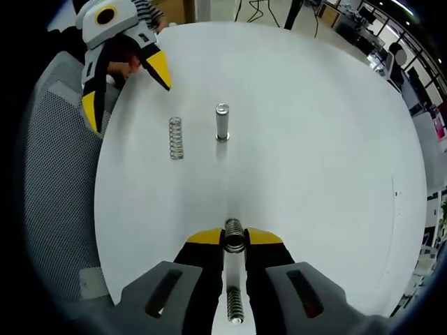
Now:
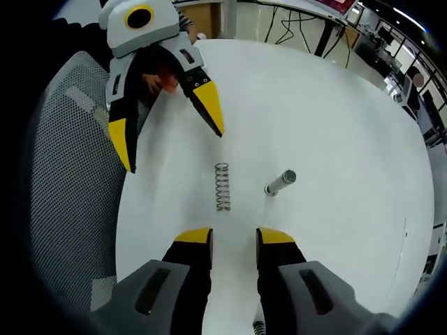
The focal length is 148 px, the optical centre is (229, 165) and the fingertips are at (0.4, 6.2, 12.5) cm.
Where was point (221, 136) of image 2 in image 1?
[168, 90]
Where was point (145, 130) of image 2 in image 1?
[117, 108]
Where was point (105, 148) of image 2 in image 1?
[87, 136]
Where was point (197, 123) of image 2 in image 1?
[159, 93]
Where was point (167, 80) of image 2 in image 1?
[132, 62]
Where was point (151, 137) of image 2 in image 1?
[121, 112]
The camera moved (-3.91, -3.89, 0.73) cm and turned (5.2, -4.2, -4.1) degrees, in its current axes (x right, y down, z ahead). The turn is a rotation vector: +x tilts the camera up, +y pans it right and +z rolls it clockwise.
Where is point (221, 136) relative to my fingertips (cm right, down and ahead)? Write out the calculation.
In image 1: (168, 90)
Lens distortion: too large to triangulate
Depth ≈ 13.2 cm
Right of the camera = (x - centre x) × depth / focal length = (221 - 229) × 13.2 / 148 = -0.7 cm
Down from the camera = (y - centre y) × depth / focal length = (136 - 165) × 13.2 / 148 = -2.6 cm
Offset = (right, down, depth) - fingertips = (-0.7, -2.6, 13.2) - (0.4, 6.2, 12.5) = (-1.1, -8.8, 0.7) cm
Between the fingers? no
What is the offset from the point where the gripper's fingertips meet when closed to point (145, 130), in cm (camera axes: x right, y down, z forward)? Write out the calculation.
In image 1: (117, 108)
Lens distortion: too large to triangulate
Depth ≈ 19.9 cm
Right of the camera ≈ -12.9 cm
Down from the camera ≈ -5.3 cm
Offset = (right, down, depth) - fingertips = (-12.9, -5.3, 19.9) - (0.4, 6.2, 12.5) = (-13.3, -11.5, 7.4) cm
Between the fingers? no
